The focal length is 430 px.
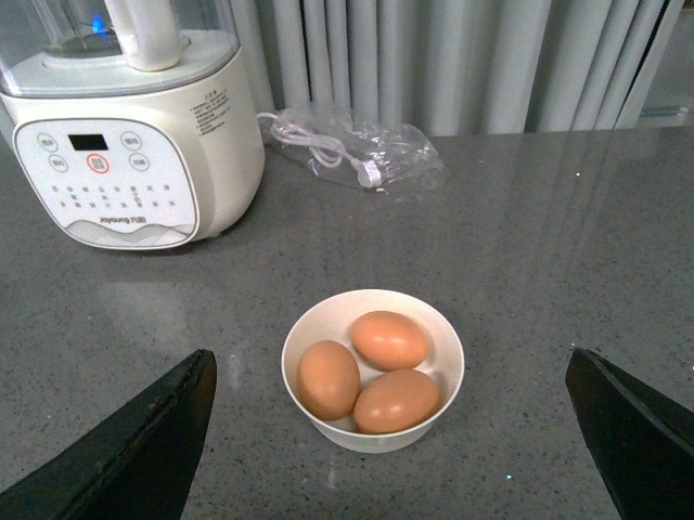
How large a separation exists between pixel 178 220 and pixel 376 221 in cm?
20.8

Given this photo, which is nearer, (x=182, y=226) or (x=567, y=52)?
(x=182, y=226)

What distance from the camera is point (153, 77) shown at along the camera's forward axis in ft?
1.134

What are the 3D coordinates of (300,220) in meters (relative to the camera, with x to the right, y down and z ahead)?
(-0.053, -0.051, 0.489)

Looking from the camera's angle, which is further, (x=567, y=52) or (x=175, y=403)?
(x=567, y=52)

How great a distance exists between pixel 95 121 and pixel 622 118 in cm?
69.5

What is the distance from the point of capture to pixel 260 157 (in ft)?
1.641

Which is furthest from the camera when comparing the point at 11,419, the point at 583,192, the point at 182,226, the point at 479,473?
the point at 583,192

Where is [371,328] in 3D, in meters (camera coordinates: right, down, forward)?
(0.016, 0.045, 0.306)

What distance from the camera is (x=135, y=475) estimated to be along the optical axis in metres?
0.071

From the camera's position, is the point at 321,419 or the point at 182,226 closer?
the point at 321,419

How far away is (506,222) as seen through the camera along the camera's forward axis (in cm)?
47.2

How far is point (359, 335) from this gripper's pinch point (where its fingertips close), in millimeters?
210

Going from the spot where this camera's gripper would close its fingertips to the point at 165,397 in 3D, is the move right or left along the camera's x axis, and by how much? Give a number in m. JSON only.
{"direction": "left", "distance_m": 0.042}

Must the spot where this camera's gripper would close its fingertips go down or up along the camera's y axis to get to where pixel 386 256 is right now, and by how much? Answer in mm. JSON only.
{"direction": "up", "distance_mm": 32}

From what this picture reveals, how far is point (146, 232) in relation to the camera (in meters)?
0.408

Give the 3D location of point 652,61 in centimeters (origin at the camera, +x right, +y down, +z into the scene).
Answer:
(41.8, -28.1, 58.8)

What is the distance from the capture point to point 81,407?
1.026ft

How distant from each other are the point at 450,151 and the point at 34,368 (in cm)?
54.0

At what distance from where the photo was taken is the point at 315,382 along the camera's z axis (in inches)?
10.76

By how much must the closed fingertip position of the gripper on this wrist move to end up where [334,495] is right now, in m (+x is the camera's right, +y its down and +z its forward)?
(-0.016, 0.116, 0.158)

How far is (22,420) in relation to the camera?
12.09 inches

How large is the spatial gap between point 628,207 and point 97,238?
567 millimetres

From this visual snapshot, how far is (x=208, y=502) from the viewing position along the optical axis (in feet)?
0.847

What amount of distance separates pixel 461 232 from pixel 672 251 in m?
0.203

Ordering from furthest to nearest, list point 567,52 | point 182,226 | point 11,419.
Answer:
point 567,52 → point 182,226 → point 11,419

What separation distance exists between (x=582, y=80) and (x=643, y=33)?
0.083 metres
